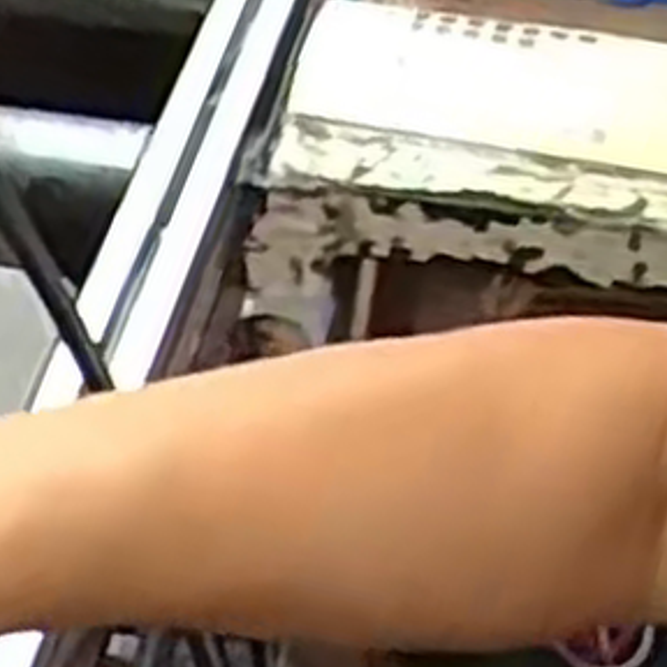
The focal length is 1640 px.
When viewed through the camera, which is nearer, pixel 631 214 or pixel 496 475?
pixel 496 475

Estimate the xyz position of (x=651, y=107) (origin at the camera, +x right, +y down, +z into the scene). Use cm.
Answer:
(14.2, -10.0, 72.5)

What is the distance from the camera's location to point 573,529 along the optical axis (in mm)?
385

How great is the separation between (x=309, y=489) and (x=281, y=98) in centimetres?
39.0

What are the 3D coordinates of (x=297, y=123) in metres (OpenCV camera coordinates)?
(-0.016, -0.093, 0.723)

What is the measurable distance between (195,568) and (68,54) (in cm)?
62.8

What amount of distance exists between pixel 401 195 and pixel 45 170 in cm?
19.0

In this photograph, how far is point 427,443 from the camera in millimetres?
374

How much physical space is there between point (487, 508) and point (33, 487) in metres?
0.105

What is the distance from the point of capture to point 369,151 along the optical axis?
0.715 meters

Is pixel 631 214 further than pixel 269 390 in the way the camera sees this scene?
Yes

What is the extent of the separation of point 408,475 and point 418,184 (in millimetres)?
343

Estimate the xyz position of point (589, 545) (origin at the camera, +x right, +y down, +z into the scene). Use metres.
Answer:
(0.060, 0.050, 0.387)

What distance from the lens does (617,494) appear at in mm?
384

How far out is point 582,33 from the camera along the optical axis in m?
0.756

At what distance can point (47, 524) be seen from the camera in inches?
13.50

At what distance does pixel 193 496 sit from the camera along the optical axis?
359mm

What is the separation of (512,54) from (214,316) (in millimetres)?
181

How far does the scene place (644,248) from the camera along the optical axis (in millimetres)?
692

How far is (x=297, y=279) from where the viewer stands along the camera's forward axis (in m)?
0.734
